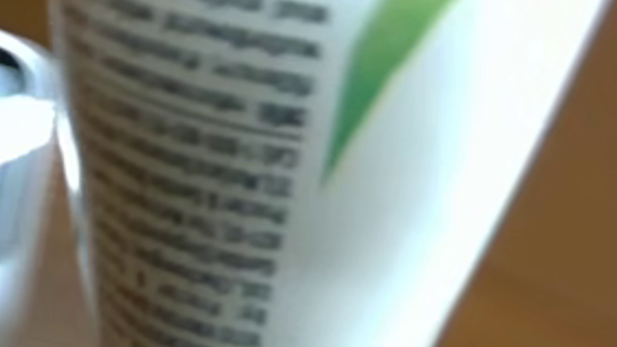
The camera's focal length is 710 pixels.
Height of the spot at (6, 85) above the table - 8.6cm
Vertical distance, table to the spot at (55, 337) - 0.0cm
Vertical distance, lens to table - 31.5cm
